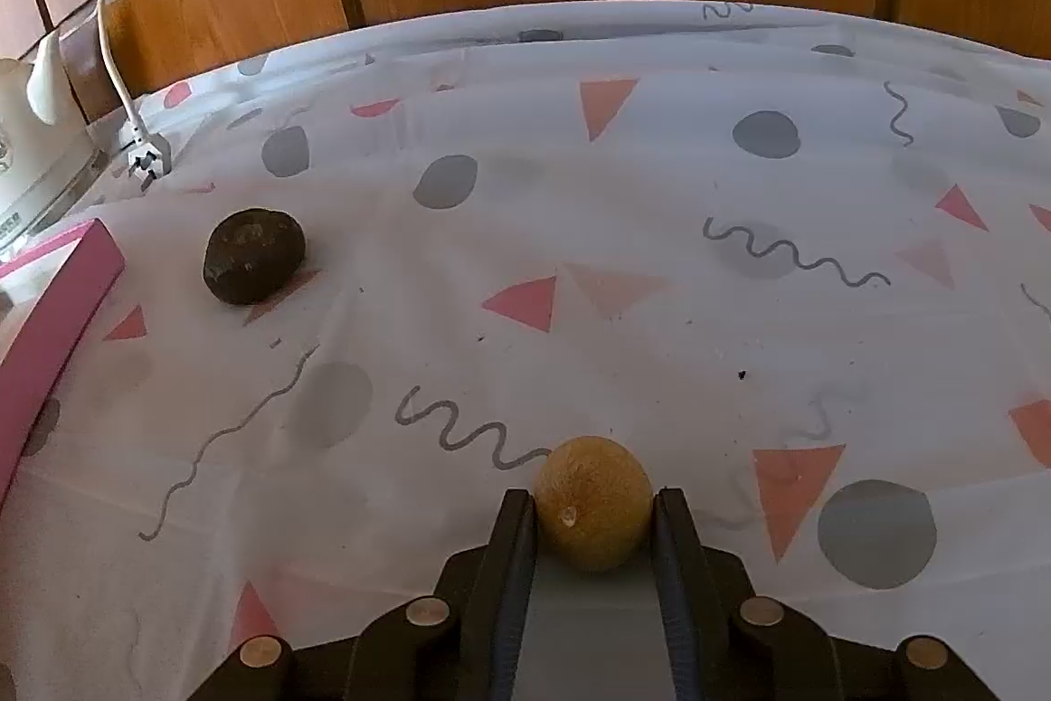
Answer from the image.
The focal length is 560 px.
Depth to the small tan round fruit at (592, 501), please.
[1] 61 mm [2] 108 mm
2
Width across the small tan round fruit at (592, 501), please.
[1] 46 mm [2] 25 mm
2
